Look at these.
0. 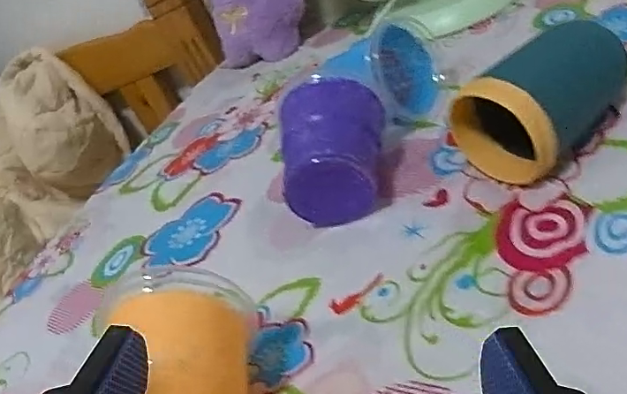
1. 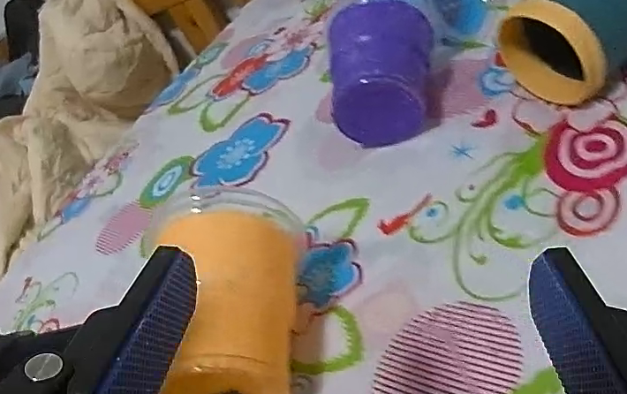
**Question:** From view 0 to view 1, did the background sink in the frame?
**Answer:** No

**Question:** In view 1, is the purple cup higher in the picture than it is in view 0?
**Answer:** Yes

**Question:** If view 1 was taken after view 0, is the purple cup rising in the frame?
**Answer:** Yes

